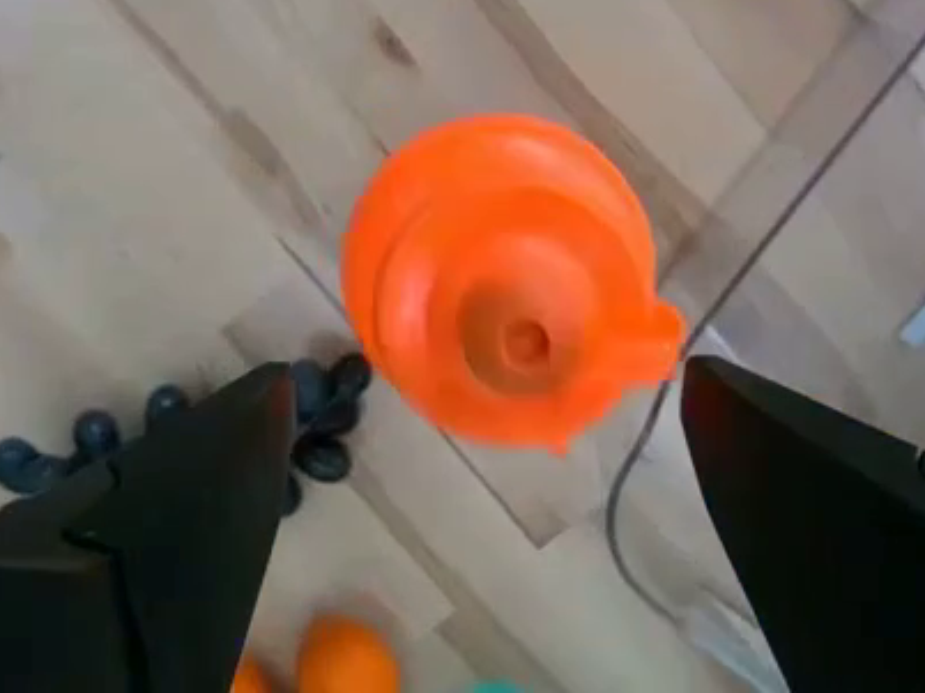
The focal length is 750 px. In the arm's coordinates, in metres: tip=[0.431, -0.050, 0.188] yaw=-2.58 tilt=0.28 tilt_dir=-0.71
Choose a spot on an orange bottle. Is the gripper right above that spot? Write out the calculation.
Orange bottle: at (495, 279)
Spot straight below the gripper: (506, 389)
Gap right in the picture ≈ -0.002 m
Gap up in the picture ≈ 0.017 m
Picture right, in the arm's axes = (cos(yaw), sin(yaw)) = (cos(-2.58), sin(-2.58)) = (-0.846, -0.533)
Picture up, in the arm's axes = (-sin(yaw), cos(yaw)) = (0.533, -0.846)
Move = gap right · picture right + gap up · picture up = -0.002 · (-0.846, -0.533) + 0.017 · (0.533, -0.846) = (0.011, -0.013) m
Goal = tip + move = (0.431, -0.050) + (0.011, -0.013) = (0.442, -0.063) m
Length of the move = √(0.011² + (-0.013)²) = 0.017 m
Lined up (within 0.02 m)? 0.017 < 0.02, so yes
